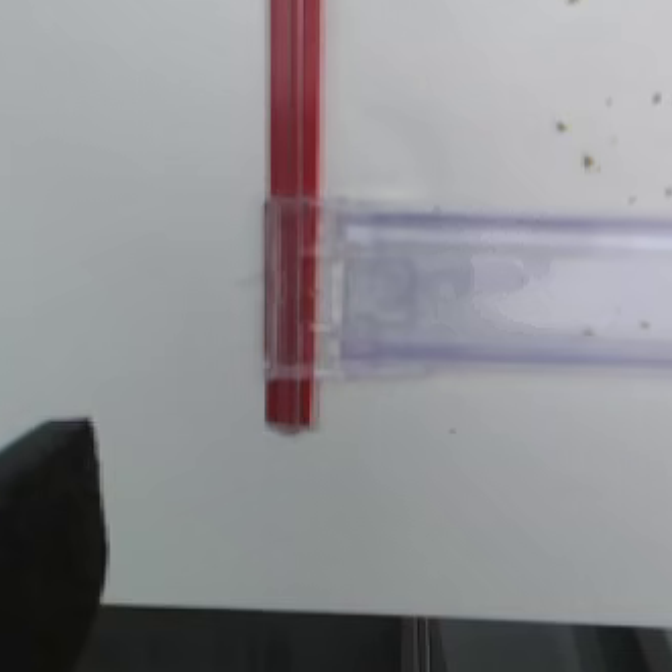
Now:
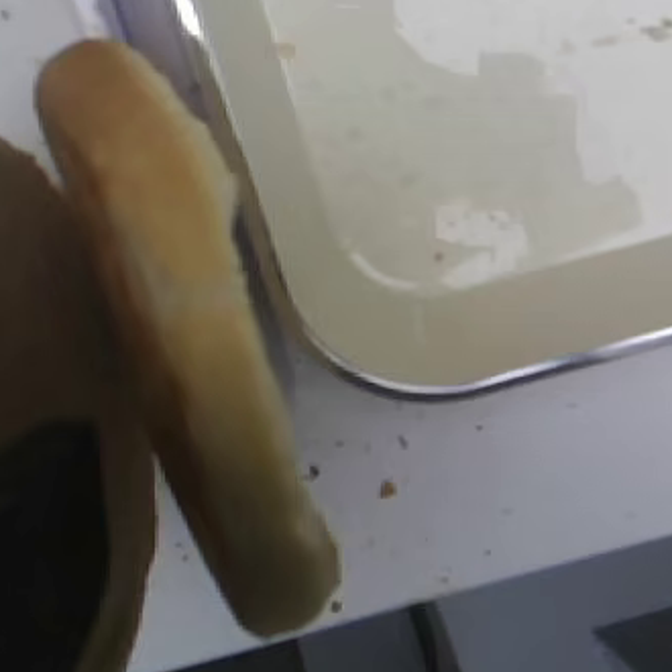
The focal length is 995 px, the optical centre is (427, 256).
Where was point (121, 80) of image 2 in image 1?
out of view
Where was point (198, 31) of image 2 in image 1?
out of view
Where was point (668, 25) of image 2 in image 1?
out of view
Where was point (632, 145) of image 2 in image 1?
out of view
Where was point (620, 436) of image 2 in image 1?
out of view
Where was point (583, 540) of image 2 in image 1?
out of view
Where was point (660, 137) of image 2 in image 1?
out of view
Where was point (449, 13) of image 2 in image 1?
out of view
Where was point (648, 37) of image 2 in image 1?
out of view
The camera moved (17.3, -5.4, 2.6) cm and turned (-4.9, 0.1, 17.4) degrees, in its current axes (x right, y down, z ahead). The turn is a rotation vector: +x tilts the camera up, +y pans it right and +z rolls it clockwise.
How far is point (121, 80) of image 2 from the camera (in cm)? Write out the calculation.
In image 1: out of view, so can't triangulate
Depth by eye ~ 12.7 cm
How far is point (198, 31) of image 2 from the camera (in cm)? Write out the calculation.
In image 1: out of view, so can't triangulate
Depth by eye ~ 15.6 cm
